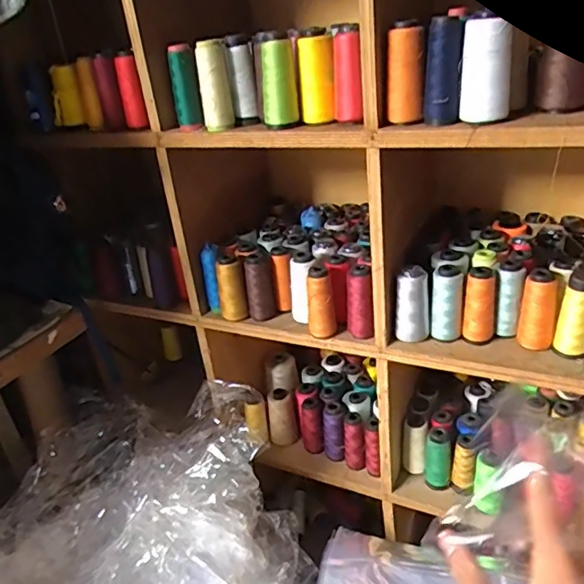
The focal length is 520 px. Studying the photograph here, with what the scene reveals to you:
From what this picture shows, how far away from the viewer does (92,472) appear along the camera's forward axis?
38.90 inches

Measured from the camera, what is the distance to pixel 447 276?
0.74 m

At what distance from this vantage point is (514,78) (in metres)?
0.60

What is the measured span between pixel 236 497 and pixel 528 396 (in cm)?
54.4

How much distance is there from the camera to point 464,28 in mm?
572

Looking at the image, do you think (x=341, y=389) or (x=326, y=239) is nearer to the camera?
(x=326, y=239)

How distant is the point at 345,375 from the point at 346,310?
0.28 metres

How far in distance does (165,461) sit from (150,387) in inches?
17.29

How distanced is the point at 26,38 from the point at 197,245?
0.41 meters

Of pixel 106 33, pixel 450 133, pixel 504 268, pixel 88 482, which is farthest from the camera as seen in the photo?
pixel 88 482

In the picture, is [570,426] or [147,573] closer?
[147,573]

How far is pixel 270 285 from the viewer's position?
34.29 inches

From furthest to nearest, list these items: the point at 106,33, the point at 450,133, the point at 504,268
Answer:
the point at 106,33, the point at 504,268, the point at 450,133

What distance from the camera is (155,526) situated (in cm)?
81.3

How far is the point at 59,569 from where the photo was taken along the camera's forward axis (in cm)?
85.2

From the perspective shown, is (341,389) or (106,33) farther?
(341,389)

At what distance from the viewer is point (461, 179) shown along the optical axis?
930mm

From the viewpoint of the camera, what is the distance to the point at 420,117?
2.061 ft

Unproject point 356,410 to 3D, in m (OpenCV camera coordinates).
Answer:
(0.122, 0.225, 0.984)

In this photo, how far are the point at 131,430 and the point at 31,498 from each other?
0.20 metres

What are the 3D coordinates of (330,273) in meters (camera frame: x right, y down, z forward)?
(0.060, -0.028, 0.807)

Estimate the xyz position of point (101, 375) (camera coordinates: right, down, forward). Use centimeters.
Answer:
(-39.2, 17.1, 107.0)

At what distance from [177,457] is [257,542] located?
19.0 cm
